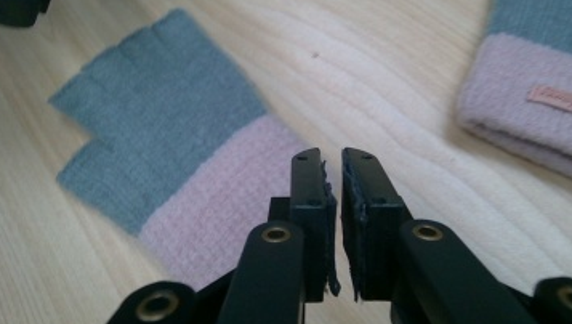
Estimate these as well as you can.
Please tell me whether point column 173, row 175 or point column 388, row 206 is farther from the camera.

Looks like point column 173, row 175.

Out of point column 77, row 2 and the glove at column 162, row 121, which is closer in?

The glove at column 162, row 121 is closest.

distance camera point column 58, row 72

Approximately 21.8 cm.

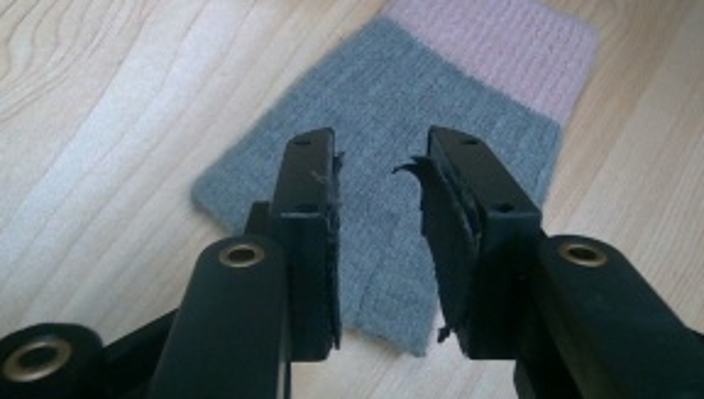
Please tell me whether point column 311, row 206 or the glove at column 414, row 123 is farther from the camera.

Looks like the glove at column 414, row 123.

Out of point column 438, row 160 and point column 402, row 155, which is closer in?

Point column 438, row 160 is closest.

distance camera point column 553, row 302

Approximately 6.9 cm.

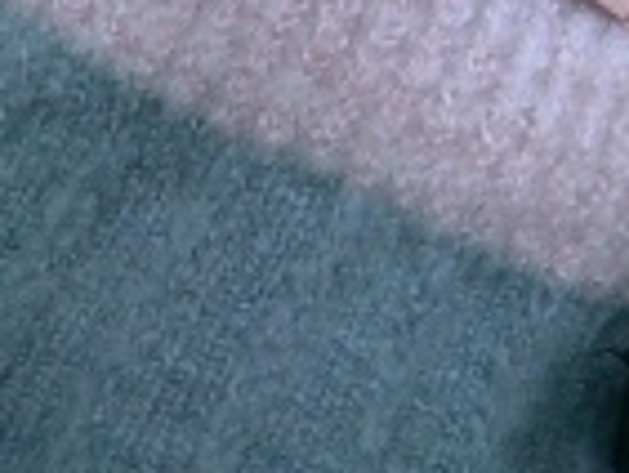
distance camera point column 564, row 153

Approximately 9.4 cm.

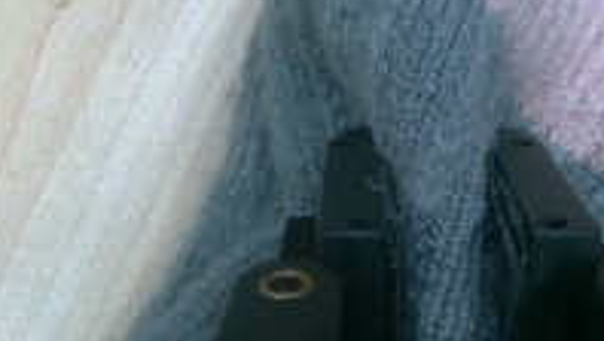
distance camera point column 266, row 229

Approximately 12.7 cm.

